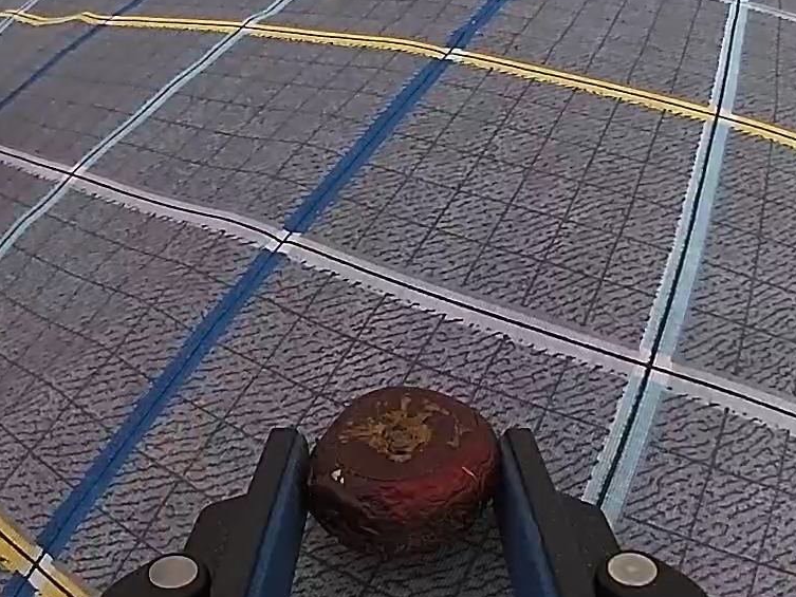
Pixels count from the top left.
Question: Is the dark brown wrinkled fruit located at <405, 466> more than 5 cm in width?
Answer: no

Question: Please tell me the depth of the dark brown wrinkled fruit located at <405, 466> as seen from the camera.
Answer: 10.2 cm

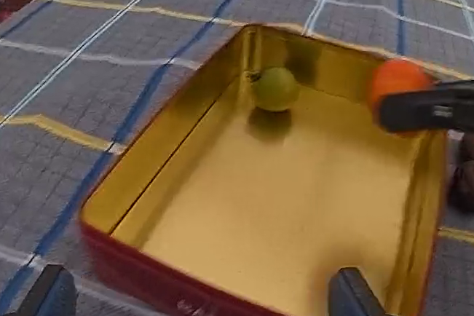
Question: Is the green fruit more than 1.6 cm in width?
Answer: yes

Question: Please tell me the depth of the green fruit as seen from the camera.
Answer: 33.4 cm

